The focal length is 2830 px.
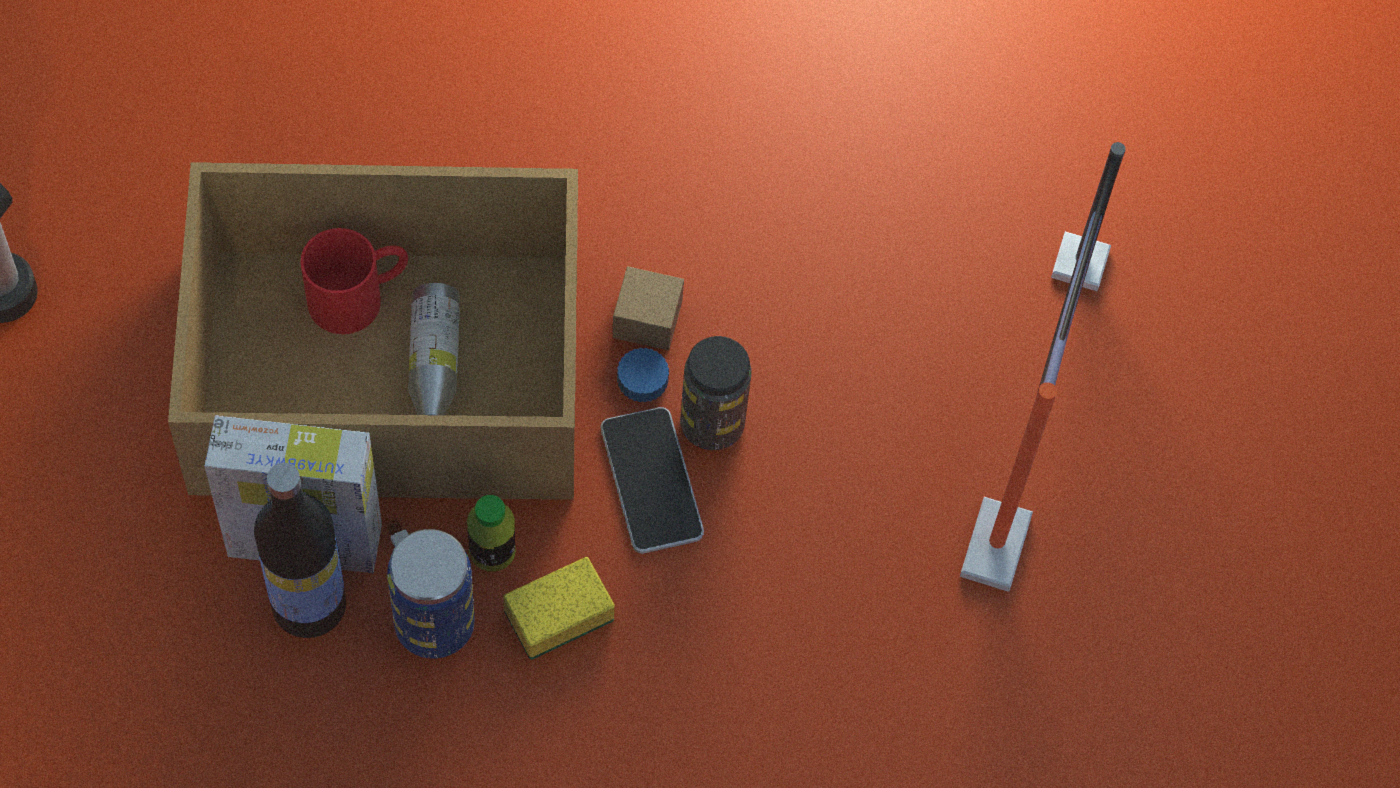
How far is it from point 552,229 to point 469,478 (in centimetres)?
30.0

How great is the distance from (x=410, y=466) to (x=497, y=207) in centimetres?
30.2

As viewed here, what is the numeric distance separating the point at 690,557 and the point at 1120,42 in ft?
2.689

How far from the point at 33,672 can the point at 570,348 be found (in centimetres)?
63.0

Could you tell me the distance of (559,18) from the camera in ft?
10.589

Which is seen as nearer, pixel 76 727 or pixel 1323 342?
pixel 76 727

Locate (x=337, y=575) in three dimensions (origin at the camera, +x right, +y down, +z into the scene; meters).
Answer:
(-0.359, 0.180, 2.797)

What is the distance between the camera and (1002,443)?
3005 mm

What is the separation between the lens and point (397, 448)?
284.2 cm

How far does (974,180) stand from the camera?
3.153 meters

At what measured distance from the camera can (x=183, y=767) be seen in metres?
2.802

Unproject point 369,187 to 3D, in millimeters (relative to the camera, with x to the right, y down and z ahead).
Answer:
(-345, -215, 2947)

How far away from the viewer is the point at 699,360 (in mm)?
2877

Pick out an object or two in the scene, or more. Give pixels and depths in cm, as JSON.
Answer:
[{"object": "box", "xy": [647, 308], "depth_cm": 300.4}]

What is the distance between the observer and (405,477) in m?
2.902

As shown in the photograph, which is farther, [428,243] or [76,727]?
[428,243]

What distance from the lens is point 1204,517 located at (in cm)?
297.6
